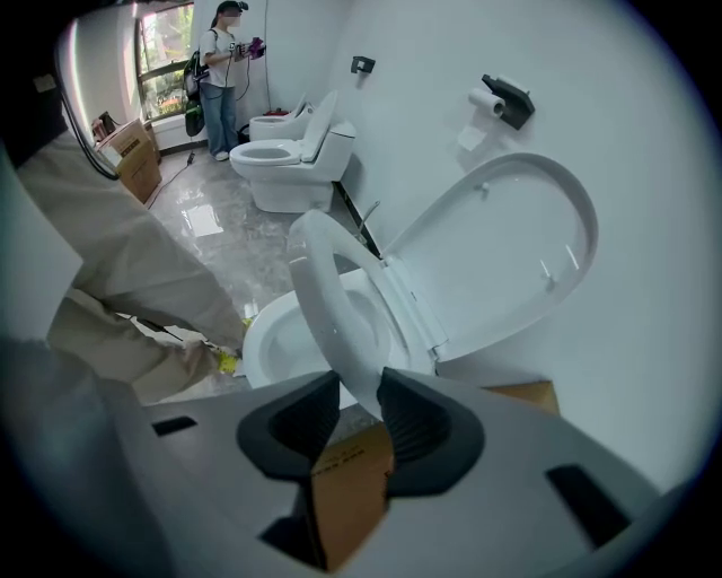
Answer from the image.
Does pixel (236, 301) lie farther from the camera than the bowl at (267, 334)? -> yes
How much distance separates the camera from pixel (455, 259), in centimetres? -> about 41.3 cm
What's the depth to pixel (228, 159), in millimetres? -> about 1229 mm
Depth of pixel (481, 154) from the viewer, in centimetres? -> about 42.1 cm
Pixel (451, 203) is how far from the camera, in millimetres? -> about 379 mm
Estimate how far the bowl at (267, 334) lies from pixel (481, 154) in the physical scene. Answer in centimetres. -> about 87.3 cm
